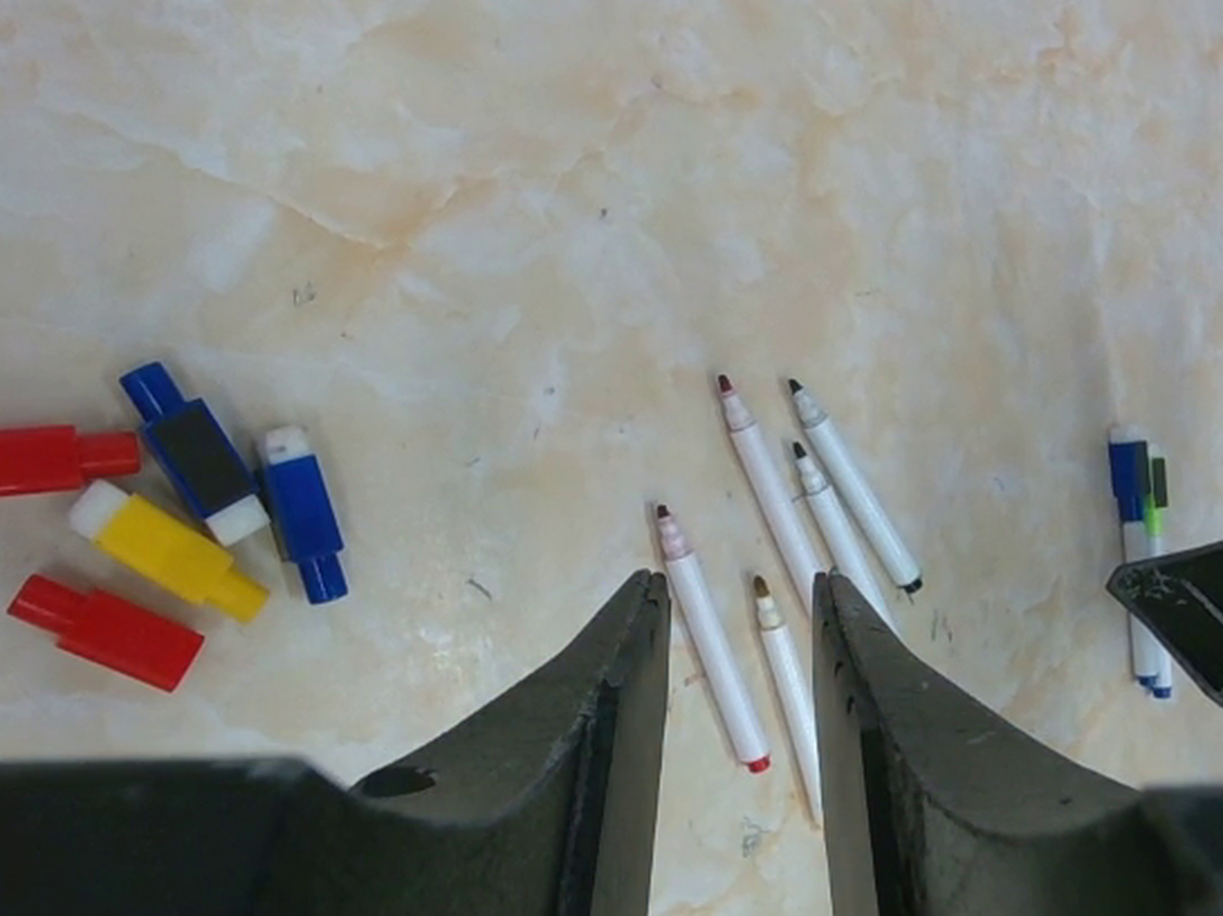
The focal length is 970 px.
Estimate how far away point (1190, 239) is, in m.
0.474
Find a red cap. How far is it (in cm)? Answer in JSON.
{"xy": [5, 461], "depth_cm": 18.2}
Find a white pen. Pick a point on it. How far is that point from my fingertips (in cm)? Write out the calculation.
Where the fingertips would meet: pixel (739, 600), depth ≈ 14.9 cm
White pen: pixel (817, 427), depth ≈ 31.4 cm
Ahead = object depth - fingertip depth = 31.4 - 14.9 = 16.5 cm
Right of the fingertips ≈ 2.5 cm
Down from the fingertips ≈ -3.4 cm
Total distance = sqrt(ahead^2 + right^2 + down^2) = sqrt(16.5^2 + 2.5^2 + (-3.4)^2) = 17.0 cm
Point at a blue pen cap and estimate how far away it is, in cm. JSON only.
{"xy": [151, 389], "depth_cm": 20.0}
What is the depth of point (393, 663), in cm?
23.6
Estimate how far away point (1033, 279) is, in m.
0.397
